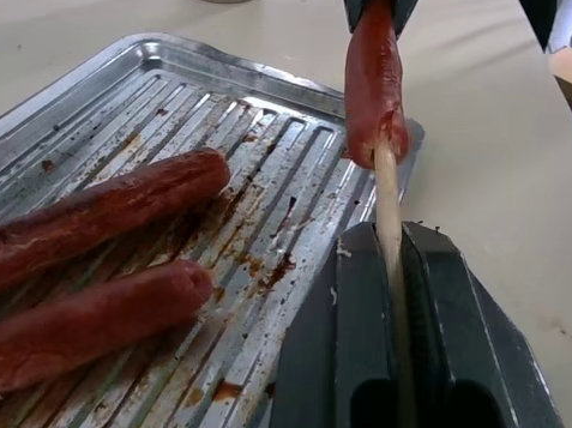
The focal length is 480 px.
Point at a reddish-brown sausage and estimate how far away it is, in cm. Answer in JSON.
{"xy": [374, 118], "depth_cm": 11.5}
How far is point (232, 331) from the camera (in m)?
0.130
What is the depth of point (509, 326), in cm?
6.6
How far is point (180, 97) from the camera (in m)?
0.203
